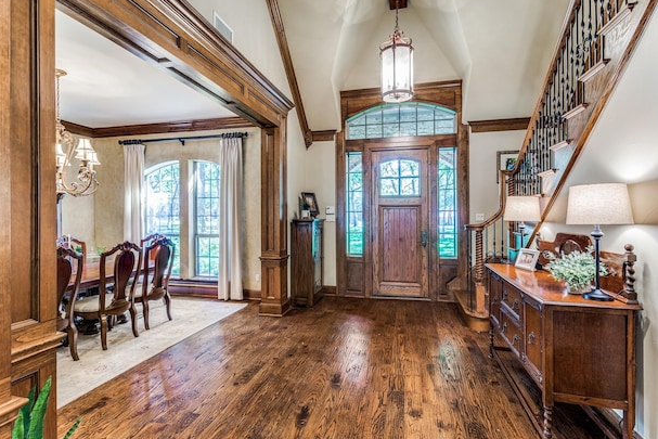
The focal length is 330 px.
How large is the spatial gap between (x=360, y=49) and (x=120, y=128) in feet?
14.5

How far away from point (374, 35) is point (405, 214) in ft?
9.29

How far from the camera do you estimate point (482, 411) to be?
2.28m

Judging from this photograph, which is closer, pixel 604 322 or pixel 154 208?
pixel 604 322

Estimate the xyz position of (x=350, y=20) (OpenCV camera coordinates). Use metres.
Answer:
(0.28, -2.62, 4.36)

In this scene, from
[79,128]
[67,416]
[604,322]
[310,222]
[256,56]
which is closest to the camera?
[604,322]

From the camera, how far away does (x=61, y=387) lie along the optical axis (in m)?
2.64

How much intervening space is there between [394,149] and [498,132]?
5.11 feet

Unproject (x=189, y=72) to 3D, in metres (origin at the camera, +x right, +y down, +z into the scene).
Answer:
(-1.14, -1.21, 2.73)

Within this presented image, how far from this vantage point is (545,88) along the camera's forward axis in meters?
3.00

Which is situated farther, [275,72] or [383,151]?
[383,151]

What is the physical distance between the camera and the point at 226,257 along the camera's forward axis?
213 inches

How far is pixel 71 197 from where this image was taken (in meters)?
5.74

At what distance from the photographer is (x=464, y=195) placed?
16.7 feet

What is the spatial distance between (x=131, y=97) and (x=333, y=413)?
462cm

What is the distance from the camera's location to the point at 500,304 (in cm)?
277

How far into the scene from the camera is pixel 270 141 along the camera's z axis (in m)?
4.54

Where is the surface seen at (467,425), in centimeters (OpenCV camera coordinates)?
(90, 133, 213)

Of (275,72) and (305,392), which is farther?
(275,72)

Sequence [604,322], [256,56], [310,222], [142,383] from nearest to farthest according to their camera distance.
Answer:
[604,322], [142,383], [256,56], [310,222]

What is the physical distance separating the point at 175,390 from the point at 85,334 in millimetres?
2011

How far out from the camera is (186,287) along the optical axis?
18.9 feet

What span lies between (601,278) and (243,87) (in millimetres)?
3520
